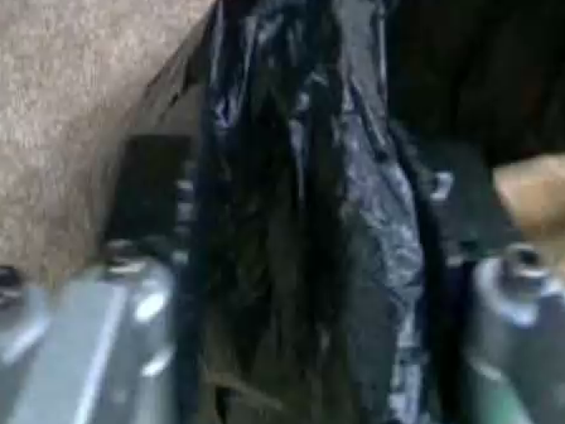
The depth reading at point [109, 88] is 360 mm.
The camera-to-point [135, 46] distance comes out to 375 mm.
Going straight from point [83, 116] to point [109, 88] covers 22 mm.
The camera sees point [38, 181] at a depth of 324 mm.
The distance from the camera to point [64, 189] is 333 mm.
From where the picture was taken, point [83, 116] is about 346 mm away.
